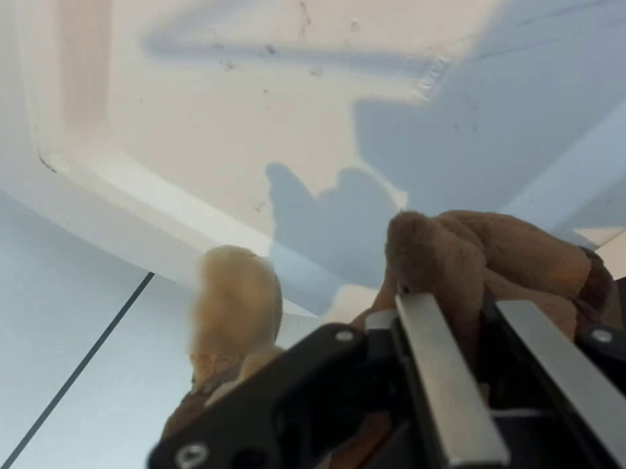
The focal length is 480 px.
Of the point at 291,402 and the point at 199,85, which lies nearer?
the point at 291,402

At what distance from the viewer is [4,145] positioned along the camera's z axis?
58.8 cm

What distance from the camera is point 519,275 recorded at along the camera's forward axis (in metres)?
0.151

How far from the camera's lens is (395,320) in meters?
0.131

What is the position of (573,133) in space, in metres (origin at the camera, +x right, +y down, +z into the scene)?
(0.096, -0.037, 0.170)

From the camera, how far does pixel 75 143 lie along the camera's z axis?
269mm

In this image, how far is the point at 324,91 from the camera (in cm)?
19.9

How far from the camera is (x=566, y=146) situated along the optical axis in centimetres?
17.5

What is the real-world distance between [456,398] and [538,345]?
0.032 meters

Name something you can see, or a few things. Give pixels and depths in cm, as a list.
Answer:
- brown plush toy (448, 252): 13.4 cm

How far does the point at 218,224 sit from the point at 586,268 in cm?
19.7

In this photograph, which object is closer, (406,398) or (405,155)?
(406,398)

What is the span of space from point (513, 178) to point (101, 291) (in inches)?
38.12

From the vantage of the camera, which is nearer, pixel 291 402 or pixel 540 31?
pixel 291 402

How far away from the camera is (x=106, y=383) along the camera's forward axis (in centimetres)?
92.3

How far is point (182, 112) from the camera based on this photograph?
234 mm

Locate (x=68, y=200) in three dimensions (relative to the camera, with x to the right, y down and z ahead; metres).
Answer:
(-0.296, -0.041, 0.617)

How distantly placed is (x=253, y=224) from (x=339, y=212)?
57 mm
